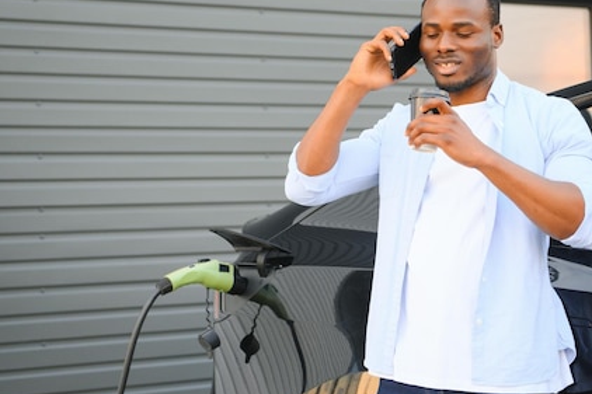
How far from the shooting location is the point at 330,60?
4.89 m

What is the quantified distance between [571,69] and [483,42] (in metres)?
4.02

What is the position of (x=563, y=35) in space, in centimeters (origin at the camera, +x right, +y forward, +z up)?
(164, 562, 99)

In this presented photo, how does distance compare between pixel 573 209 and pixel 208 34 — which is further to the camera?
pixel 208 34

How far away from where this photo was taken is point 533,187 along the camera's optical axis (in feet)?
5.47

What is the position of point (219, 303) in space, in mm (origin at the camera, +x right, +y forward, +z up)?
(-228, 2821, -319)

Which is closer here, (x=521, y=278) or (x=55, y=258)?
(x=521, y=278)

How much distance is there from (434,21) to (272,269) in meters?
0.99

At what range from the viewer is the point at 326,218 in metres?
2.65

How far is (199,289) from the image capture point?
465 centimetres

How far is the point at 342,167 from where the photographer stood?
2.08 meters

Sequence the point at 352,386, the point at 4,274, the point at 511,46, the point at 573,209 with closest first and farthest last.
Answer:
1. the point at 573,209
2. the point at 352,386
3. the point at 4,274
4. the point at 511,46

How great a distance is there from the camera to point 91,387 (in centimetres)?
446

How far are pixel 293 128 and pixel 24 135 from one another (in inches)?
52.1

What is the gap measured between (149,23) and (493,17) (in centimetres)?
289

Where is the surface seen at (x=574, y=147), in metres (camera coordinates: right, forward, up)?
(0.56, 1.85, 0.10)

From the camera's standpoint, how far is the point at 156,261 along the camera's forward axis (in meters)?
4.55

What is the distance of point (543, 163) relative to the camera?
6.15 feet

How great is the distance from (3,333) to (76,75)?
4.03ft

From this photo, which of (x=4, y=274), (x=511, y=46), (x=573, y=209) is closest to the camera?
(x=573, y=209)

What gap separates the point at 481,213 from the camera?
6.02 feet

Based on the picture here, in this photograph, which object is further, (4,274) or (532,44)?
(532,44)

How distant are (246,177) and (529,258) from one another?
299 cm
